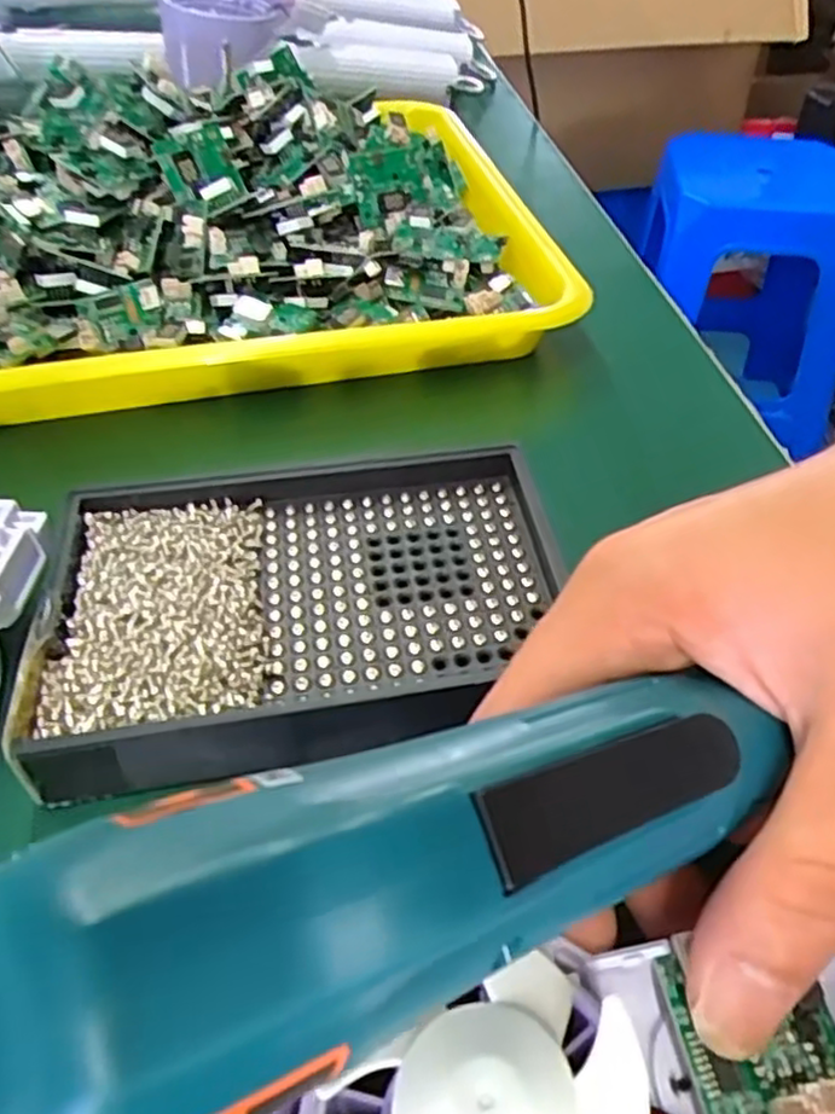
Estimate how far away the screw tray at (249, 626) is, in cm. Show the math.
Endpoints: (18, 665), (557, 591)
True size: about 14.8 cm
Size in the image = sqrt((557 - 18)^2 + (665 - 591)^2) = 544 px
Focal length: about 810 px
Depth = focal length * true size / size in the image = 810 * 14.8 / 544 = 22.0 cm
